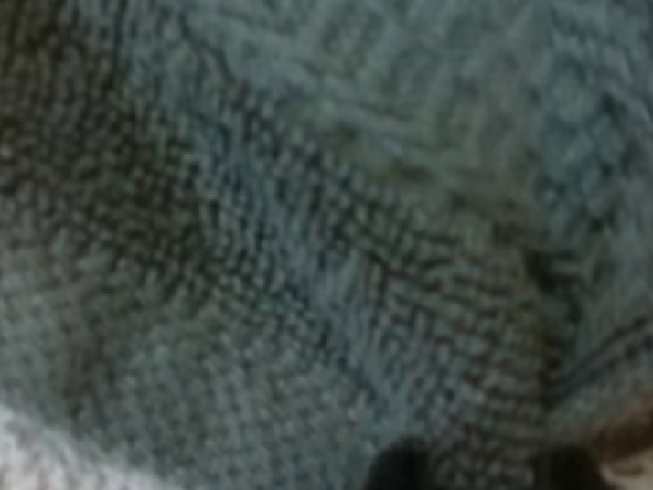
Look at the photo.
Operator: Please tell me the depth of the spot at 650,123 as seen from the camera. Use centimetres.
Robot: 8.4 centimetres
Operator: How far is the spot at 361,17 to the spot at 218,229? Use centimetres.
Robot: 2.2 centimetres
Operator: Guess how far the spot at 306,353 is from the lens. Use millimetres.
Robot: 95 millimetres
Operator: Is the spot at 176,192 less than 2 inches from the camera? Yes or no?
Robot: no
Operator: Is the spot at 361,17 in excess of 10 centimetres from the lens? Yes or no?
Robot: no
